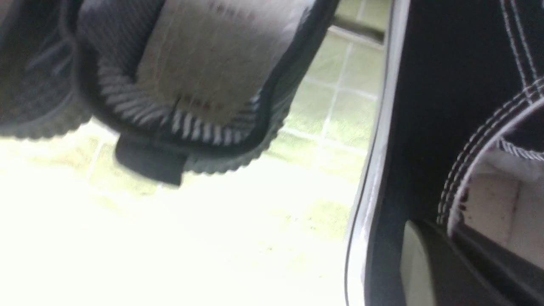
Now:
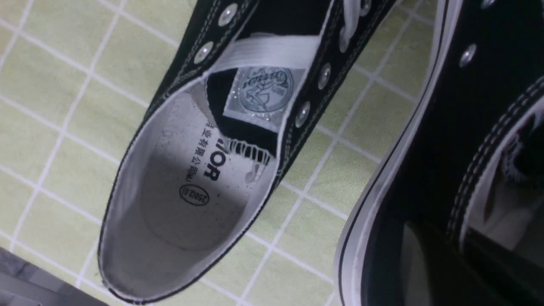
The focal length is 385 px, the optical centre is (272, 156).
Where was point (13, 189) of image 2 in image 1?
out of view
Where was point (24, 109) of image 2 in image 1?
out of view
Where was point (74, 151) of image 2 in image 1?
out of view
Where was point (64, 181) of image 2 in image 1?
out of view
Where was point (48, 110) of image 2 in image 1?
out of view
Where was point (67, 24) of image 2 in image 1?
out of view
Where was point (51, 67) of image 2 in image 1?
out of view
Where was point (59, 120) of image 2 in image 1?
out of view
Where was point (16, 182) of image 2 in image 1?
out of view
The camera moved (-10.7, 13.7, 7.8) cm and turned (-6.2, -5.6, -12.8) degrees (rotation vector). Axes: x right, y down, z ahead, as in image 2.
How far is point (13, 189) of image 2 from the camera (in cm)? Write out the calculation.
Match in image 1: out of view, so can't triangulate
Estimated depth ≈ 24.9 cm
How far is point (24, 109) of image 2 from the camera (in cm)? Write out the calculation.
Match in image 1: out of view, so can't triangulate
Estimated depth ≈ 24.1 cm
